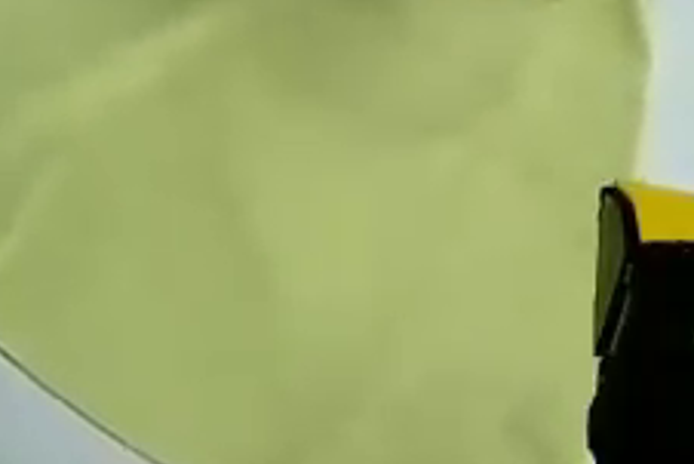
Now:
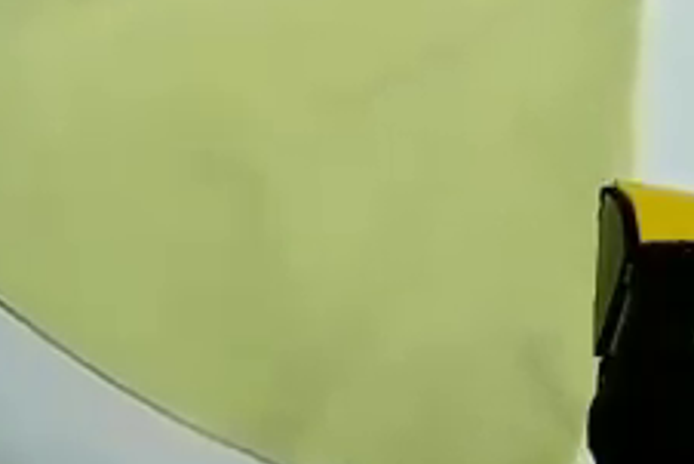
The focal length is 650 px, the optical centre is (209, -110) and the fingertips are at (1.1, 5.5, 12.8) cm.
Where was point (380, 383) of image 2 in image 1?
[371, 438]
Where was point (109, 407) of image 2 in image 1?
[104, 456]
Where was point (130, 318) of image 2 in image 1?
[127, 369]
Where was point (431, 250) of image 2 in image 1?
[427, 310]
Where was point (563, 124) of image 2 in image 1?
[565, 186]
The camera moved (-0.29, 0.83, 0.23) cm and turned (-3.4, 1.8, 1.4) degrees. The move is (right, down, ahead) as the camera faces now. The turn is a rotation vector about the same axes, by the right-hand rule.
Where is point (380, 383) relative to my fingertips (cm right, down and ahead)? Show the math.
Same point in image 1: (371, 438)
Lens distortion: too large to triangulate
Depth ≈ 13.8 cm
Right of the camera ≈ 4.7 cm
Down from the camera ≈ 13.8 cm
Offset = (right, down, depth) - fingertips = (4.7, 13.8, 13.8) - (1.1, 5.5, 12.8) = (3.6, 8.3, 1.0) cm
Between the fingers? no
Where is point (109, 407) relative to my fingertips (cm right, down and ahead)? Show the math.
Same point in image 1: (104, 456)
Lens distortion: too large to triangulate
Depth ≈ 14.4 cm
Right of the camera ≈ -3.0 cm
Down from the camera ≈ 15.1 cm
Offset = (right, down, depth) - fingertips = (-3.0, 15.1, 14.4) - (1.1, 5.5, 12.8) = (-4.1, 9.6, 1.6) cm
Between the fingers? no
